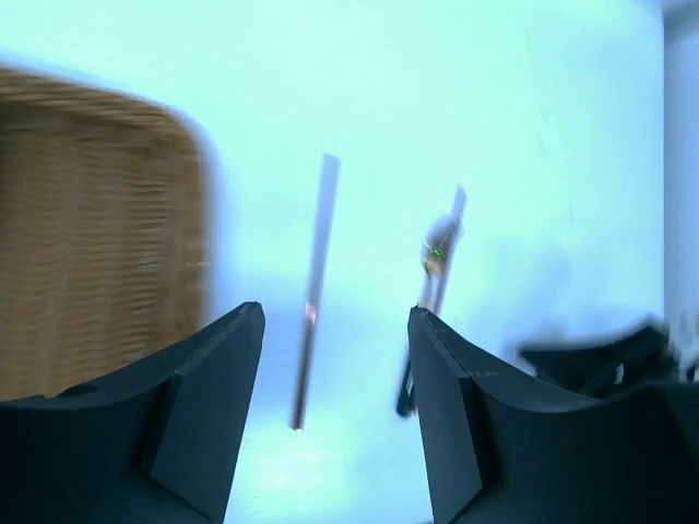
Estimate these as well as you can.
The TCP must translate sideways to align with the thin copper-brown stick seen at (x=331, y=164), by 1.1 cm to the left.
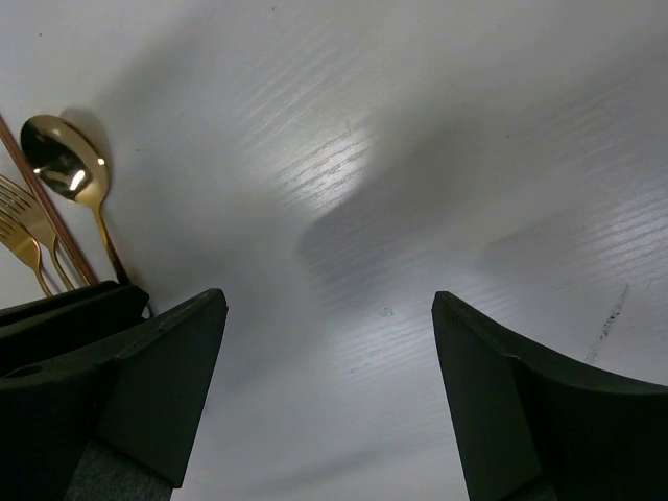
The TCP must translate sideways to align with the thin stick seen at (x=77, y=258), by 14.9 cm to the left.
